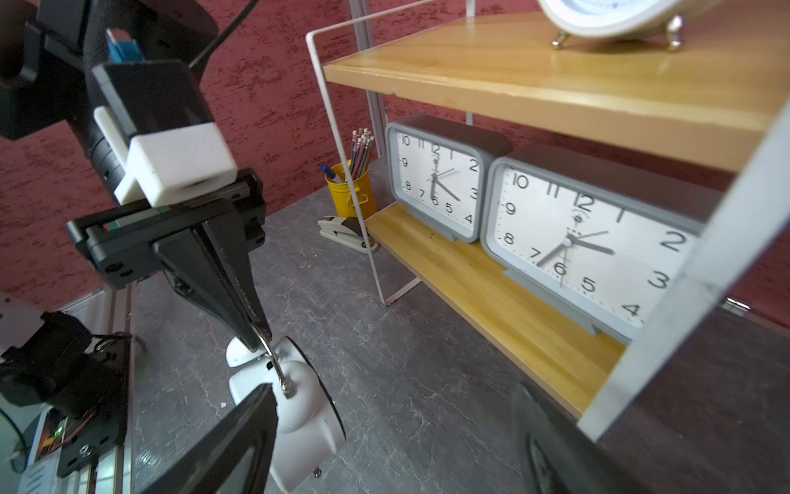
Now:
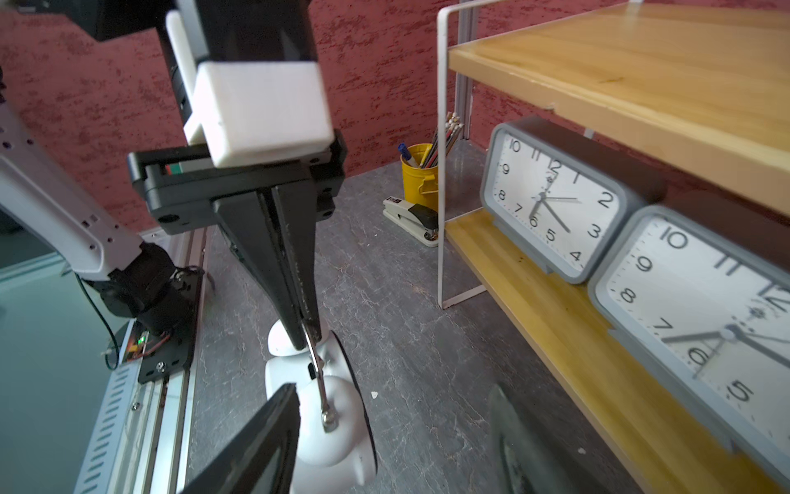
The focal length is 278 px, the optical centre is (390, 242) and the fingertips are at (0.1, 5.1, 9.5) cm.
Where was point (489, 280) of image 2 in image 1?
[411, 262]
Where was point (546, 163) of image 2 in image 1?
[429, 148]
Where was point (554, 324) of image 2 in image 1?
[464, 280]
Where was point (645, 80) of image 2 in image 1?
[452, 61]
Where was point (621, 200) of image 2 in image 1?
[479, 161]
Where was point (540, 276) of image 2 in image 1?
[448, 244]
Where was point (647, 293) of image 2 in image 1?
[518, 232]
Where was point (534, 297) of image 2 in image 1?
[445, 263]
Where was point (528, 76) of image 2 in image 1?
[374, 72]
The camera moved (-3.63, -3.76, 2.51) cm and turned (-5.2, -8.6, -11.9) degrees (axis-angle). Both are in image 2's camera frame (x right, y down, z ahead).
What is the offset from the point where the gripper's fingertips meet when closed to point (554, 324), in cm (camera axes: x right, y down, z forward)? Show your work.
Same point in image 1: (464, 280)
Lens distortion: small
Without the rotation = (464, 280) rotated by (5.2, 8.6, 11.9) degrees = (502, 275)
Parallax in x = 502 - 554 = -52 px
Pixels from centre = 502 - 390 = 112 px
Depth = (focal length * move right - pixels from centre * move ahead) / parallax = (278 * (-3.63) - 112 * 2.51) / (-52) = (-1009.14 - 281.12) / (-52) = -1290.26 / (-52) = 24.8 cm
Right of the camera ≈ 14.7 cm
Down from the camera ≈ 6.9 cm
From the fingertips = (right, down, depth) - fingertips = (14.7, 6.9, 24.8) - (0.1, 5.1, 9.5) = (14.6, 1.8, 15.3) cm
Between the fingers? no
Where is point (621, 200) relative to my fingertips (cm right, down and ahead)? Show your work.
Same point in image 1: (479, 161)
Lens distortion: small
Without the rotation = (479, 161) rotated by (5.2, 8.6, 11.9) degrees = (550, 153)
Parallax in x = 550 - 621 = -71 px
Pixels from centre = 550 - 390 = 160 px
Depth = (focal length * move right - pixels from centre * move ahead) / parallax = (278 * (-3.63) - 160 * 2.51) / (-71) = (-1009.14 - 401.6) / (-71) = -1410.74 / (-71) = 19.9 cm
Right of the camera ≈ 16.6 cm
Down from the camera ≈ -2.8 cm
From the fingertips = (right, down, depth) - fingertips = (16.6, -2.8, 19.9) - (0.1, 5.1, 9.5) = (16.5, -7.9, 10.4) cm
Between the fingers? no
